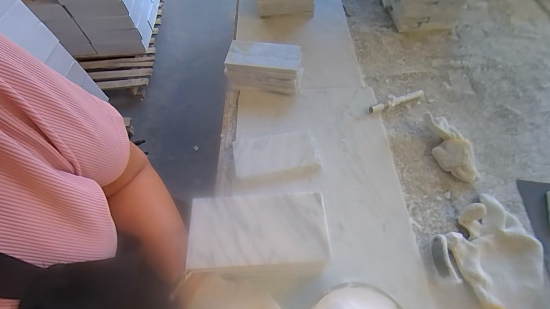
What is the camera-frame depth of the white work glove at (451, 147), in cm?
46.2
